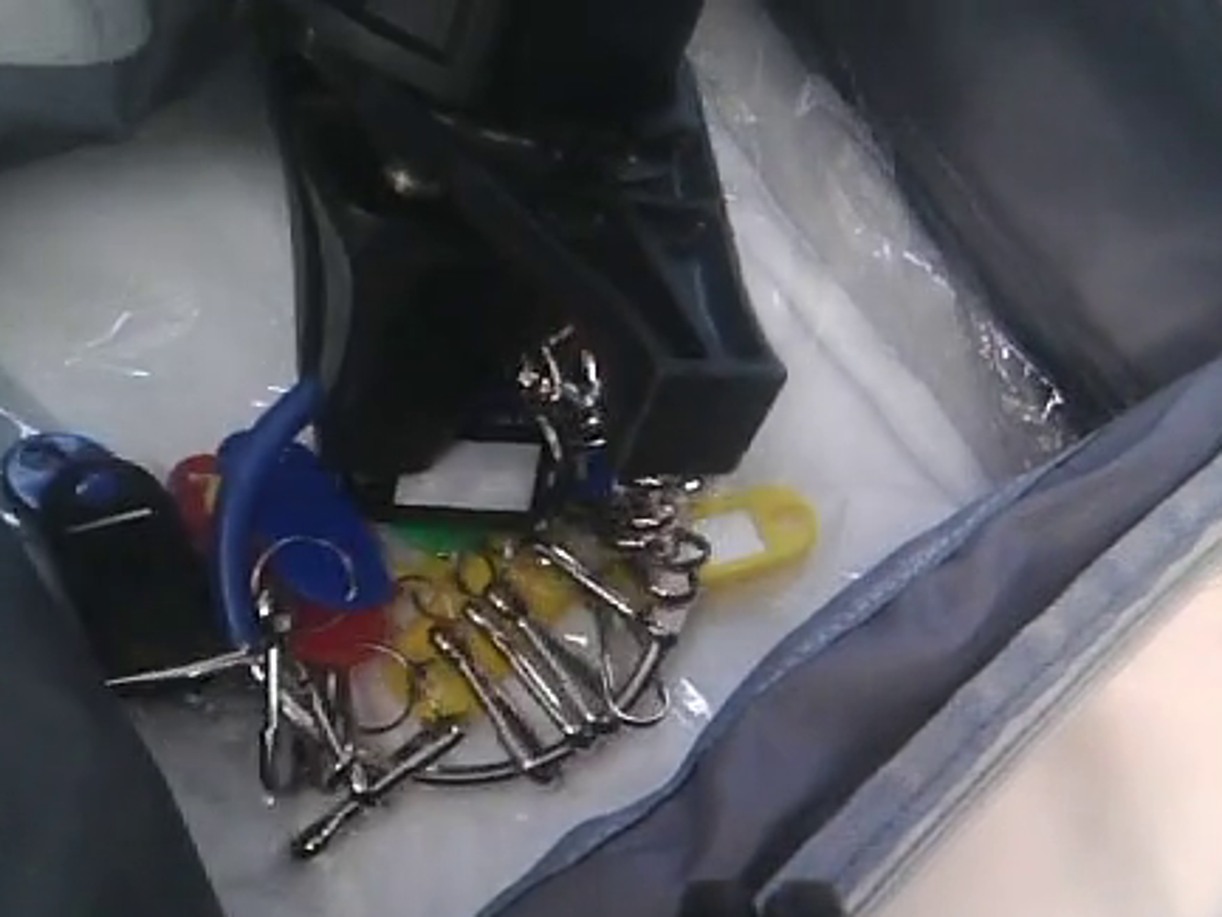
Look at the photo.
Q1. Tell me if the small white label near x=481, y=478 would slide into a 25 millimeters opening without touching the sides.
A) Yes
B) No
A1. A

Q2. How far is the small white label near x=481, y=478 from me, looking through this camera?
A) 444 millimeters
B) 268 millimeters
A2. B

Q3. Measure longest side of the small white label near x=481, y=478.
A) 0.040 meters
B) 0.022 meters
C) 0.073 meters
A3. B

